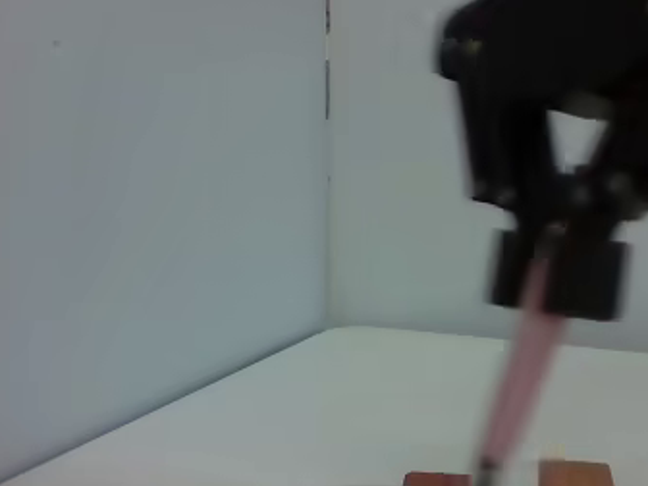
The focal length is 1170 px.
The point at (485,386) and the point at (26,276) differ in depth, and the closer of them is the point at (26,276).
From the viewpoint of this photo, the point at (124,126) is 26.6 inches away.
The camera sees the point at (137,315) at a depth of 27.5 inches.
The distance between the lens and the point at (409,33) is 36.2 inches.
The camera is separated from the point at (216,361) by 31.1 inches.
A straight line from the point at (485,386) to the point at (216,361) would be 7.1 inches long.
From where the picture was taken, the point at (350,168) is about 37.5 inches away.
